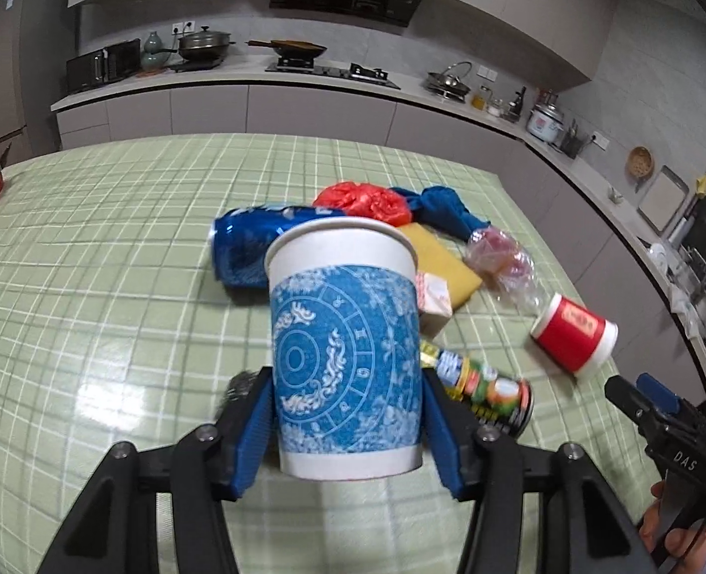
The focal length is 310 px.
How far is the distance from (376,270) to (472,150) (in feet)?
6.333

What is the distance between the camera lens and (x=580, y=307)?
24.5 cm

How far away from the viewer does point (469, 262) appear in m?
0.311

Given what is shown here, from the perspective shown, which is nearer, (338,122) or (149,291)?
(149,291)

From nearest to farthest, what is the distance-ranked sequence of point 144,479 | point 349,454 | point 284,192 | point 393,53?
point 144,479, point 349,454, point 284,192, point 393,53

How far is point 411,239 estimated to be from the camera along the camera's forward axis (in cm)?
30.5

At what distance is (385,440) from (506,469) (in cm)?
4.1

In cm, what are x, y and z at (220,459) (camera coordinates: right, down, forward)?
(-3.6, 4.7, 6.8)

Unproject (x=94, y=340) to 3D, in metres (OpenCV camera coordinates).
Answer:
(-0.210, 0.041, 0.179)

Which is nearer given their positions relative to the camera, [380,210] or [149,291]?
[149,291]

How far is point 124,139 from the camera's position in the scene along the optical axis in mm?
1254

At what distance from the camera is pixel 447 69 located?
5.285 feet

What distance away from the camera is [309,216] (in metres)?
0.230

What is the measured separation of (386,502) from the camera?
0.157 metres

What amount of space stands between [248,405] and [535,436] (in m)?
0.241

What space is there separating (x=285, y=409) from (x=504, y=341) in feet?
0.803

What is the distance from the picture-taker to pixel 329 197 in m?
0.302
